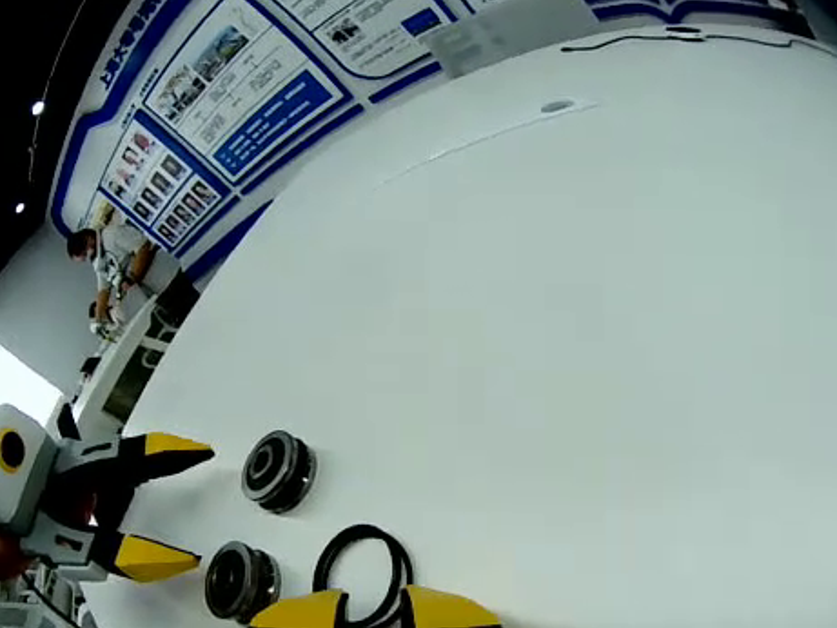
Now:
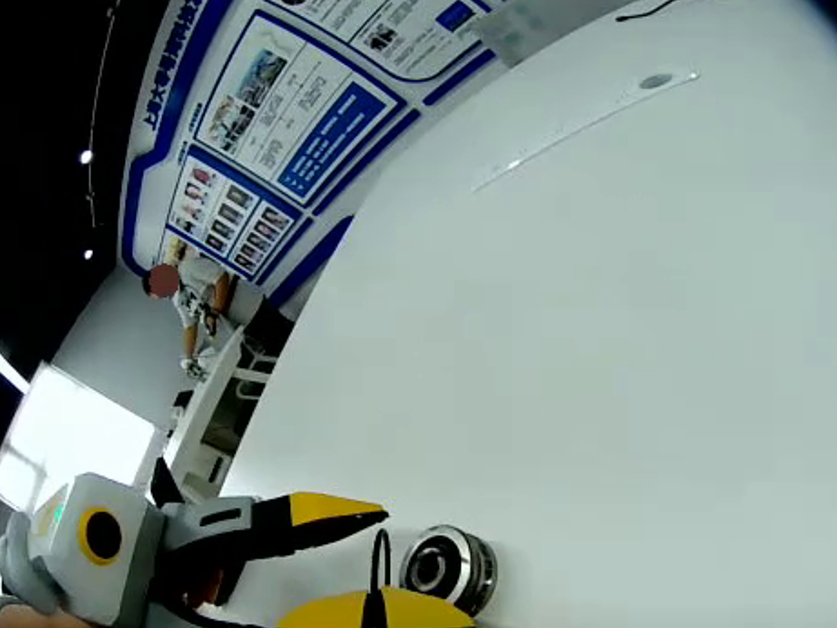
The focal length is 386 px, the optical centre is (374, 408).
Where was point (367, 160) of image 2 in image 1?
[303, 147]
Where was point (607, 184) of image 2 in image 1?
[474, 188]
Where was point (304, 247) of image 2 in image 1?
[227, 224]
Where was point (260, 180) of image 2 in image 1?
[197, 153]
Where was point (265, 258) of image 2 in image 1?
[188, 231]
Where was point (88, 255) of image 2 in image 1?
[19, 208]
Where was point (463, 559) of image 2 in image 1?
[291, 453]
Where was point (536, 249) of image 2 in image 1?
[401, 237]
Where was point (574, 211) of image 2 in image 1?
[441, 208]
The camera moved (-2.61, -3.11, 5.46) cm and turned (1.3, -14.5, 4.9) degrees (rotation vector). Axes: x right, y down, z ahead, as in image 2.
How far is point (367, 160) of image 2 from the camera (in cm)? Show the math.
In image 1: (303, 147)
Lens distortion: too large to triangulate
Depth ≈ 202.8 cm
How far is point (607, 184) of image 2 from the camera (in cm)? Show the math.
In image 1: (474, 188)
Lens distortion: too large to triangulate
Depth ≈ 19.5 cm
